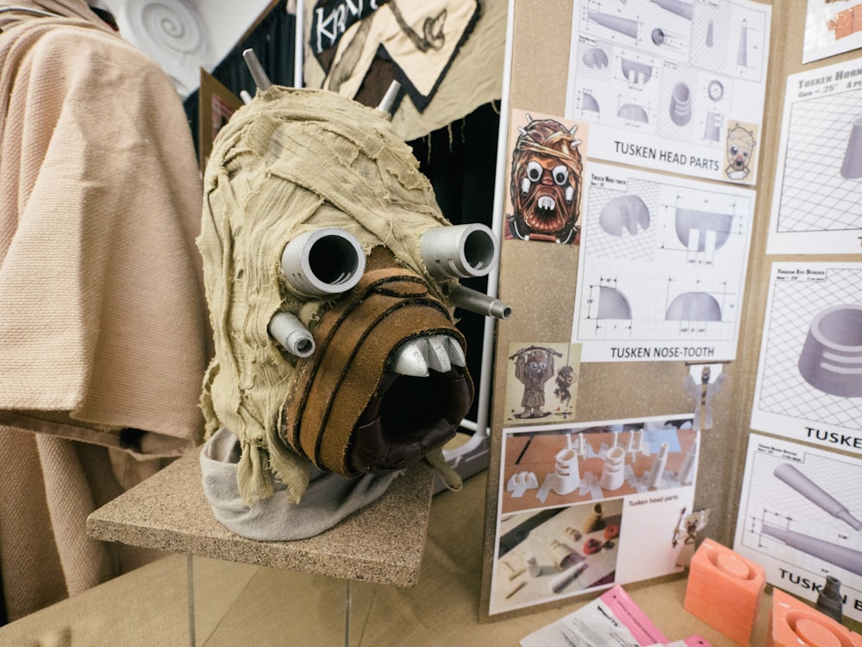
- Determine the physical width of the burlap head wrap near [252, 231]. Round it.
- approx. 0.21 m
- What size is the burlap head wrap near [252, 231] along its longest edge? Round it.
- approx. 0.34 m
